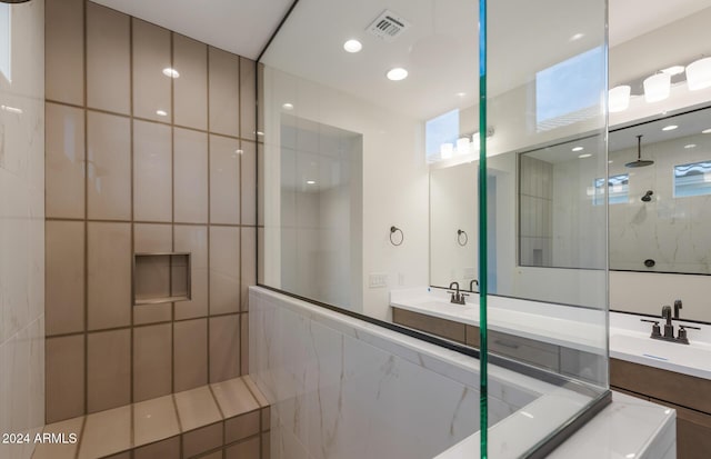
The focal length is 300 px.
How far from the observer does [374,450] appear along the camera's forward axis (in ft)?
3.02

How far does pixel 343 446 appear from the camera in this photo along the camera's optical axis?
105 centimetres

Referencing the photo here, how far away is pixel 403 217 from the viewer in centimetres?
223

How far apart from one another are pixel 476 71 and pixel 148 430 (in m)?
2.31

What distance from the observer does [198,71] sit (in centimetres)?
185

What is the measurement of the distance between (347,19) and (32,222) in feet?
5.58

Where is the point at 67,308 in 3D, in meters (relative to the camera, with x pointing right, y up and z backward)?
(-1.41, -0.38, -1.47)

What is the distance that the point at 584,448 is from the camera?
1.60 ft

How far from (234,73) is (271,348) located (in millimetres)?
1752

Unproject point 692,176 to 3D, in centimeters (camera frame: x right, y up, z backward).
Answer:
(156, 25, -139)

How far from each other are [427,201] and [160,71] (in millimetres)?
1900

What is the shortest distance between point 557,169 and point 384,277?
4.27ft

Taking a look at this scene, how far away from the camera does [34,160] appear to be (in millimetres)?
1298

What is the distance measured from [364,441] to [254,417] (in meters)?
0.89

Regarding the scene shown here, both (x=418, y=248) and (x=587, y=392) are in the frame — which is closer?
(x=587, y=392)

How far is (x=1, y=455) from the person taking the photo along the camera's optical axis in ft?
3.18

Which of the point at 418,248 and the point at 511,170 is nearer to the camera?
the point at 511,170

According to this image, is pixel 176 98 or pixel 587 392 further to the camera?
pixel 176 98

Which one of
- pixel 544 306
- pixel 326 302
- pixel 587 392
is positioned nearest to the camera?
pixel 587 392

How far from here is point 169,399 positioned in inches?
66.1

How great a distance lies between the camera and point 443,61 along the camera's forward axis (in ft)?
5.29

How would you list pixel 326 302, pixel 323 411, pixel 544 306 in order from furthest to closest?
pixel 326 302 > pixel 323 411 > pixel 544 306

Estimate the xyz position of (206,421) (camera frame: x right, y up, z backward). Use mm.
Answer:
(-739, -950, -1486)
